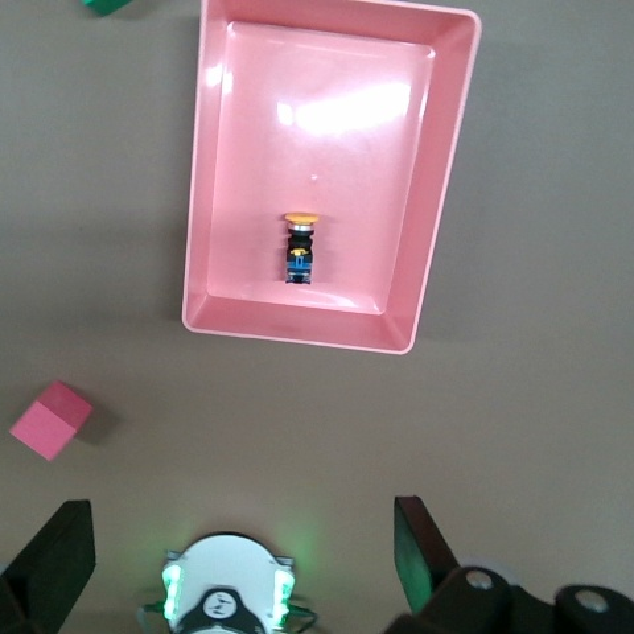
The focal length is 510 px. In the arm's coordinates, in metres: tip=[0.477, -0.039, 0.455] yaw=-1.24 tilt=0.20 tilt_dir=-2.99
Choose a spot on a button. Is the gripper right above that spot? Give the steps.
Button: at (299, 247)
Going straight down, the gripper lands at: (277, 250)
Gap right in the image ~ 0.024 m
Gap up in the image ~ 0.010 m
Image right, in the arm's axes = (cos(yaw), sin(yaw)) = (cos(-1.24), sin(-1.24)) = (0.325, -0.946)
Image up, in the arm's axes = (-sin(yaw), cos(yaw)) = (0.946, 0.325)
Move = gap right * image right + gap up * image up = 0.024 * (0.325, -0.946) + 0.010 * (0.946, 0.325) = (0.017, -0.019) m
Goal = tip + move = (0.477, -0.039) + (0.017, -0.019) = (0.494, -0.058) m
Distance to move = sqrt(0.017**2 + (-0.019)**2) = 0.025 m
Lined up (within 0.02 m)? 0.025 >= 0.02, so no
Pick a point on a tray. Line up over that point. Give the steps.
Tray: at (198, 171)
Going straight down, the gripper lands at: (277, 250)
Gap right in the image ~ -0.076 m
Gap up in the image ~ 0.093 m
Image right, in the arm's axes = (cos(yaw), sin(yaw)) = (cos(-1.24), sin(-1.24)) = (0.325, -0.946)
Image up, in the arm's axes = (-sin(yaw), cos(yaw)) = (0.946, 0.325)
Move = gap right * image right + gap up * image up = -0.076 * (0.325, -0.946) + 0.093 * (0.946, 0.325) = (0.063, 0.102) m
Goal = tip + move = (0.477, -0.039) + (0.063, 0.102) = (0.540, 0.063) m
Distance to move = sqrt(0.063**2 + 0.102**2) = 0.120 m
Lined up before the move (within 0.02 m)? 0.120 >= 0.02, so no
